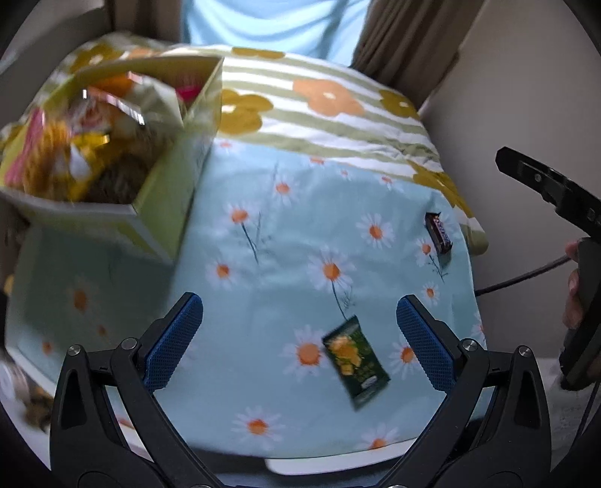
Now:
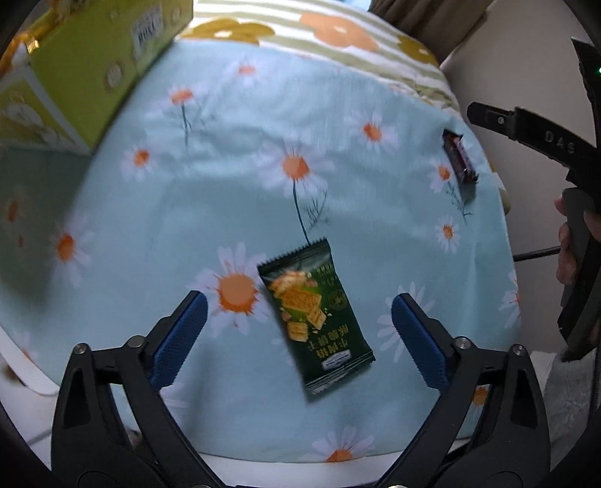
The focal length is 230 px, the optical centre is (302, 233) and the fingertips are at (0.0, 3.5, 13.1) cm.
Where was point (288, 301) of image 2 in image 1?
[340, 354]
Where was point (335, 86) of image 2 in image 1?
[347, 193]
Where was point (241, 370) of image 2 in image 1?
[316, 397]
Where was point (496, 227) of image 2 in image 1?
[465, 282]
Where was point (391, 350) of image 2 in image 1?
[400, 372]
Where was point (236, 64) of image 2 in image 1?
[271, 178]
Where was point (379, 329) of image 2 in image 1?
[391, 361]
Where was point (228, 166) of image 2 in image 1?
[289, 275]
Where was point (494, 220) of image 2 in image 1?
[464, 277]
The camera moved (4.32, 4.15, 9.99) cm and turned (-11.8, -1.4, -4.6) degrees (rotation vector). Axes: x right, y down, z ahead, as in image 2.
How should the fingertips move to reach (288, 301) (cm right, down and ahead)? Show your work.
In image 1: (340, 354)
Lens distortion: too large to triangulate
Depth by eye ≈ 13.2 cm
Right of the camera = (x - centre x) · depth / focal length = (288 - 302) · 13.2 / 230 = -0.8 cm
Down from the camera = (y - centre y) · depth / focal length = (301 - 233) · 13.2 / 230 = 3.9 cm
From the fingertips = (right, down, depth) - fingertips = (-0.8, 3.9, 13.2) - (0.0, 3.5, 13.1) = (-0.8, 0.4, 0.1) cm
Between the fingers? yes
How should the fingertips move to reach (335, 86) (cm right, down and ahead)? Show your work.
In image 1: (347, 193)
Lens distortion: too large to triangulate
Depth by eye ≈ 22.3 cm
Right of the camera ≈ 3.9 cm
Down from the camera ≈ -16.9 cm
From the fingertips = (right, down, depth) - fingertips = (3.9, -16.9, 22.3) - (0.0, 3.5, 13.1) = (3.9, -20.4, 9.2) cm
Between the fingers? no
